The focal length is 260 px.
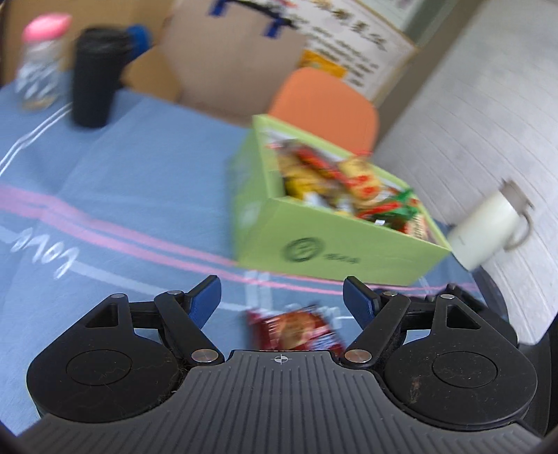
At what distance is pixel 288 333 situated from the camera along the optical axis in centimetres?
18.7

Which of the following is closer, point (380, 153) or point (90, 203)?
point (90, 203)

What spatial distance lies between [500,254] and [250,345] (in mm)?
745

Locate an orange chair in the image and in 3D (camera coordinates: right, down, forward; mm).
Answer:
[328, 101], at (127, -347, 703)

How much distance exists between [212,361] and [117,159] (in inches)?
11.04

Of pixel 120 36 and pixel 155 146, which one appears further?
pixel 155 146

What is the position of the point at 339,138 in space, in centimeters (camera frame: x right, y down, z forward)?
(16.8, -25.0, 76.3)

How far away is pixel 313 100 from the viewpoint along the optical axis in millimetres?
687

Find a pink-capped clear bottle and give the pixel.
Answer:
(42, 63)

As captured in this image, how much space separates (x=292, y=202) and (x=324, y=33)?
0.962m

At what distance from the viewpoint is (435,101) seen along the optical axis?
2.953 feet

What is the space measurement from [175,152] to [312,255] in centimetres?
21.8

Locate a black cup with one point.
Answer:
[96, 77]

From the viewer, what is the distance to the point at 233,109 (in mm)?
766

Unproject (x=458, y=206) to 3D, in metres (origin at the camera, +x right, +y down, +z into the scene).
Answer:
(0.582, -0.046, 0.736)

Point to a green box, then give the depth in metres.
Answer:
(334,240), 0.239 metres

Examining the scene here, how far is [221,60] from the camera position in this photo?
0.649m

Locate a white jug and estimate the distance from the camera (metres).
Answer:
(488,226), 0.511 metres

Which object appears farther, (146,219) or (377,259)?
(377,259)

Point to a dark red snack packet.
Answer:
[293,330]

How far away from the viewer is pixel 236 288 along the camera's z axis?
224 millimetres

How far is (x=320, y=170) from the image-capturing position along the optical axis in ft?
0.885

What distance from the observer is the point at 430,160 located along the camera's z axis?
88.4 cm
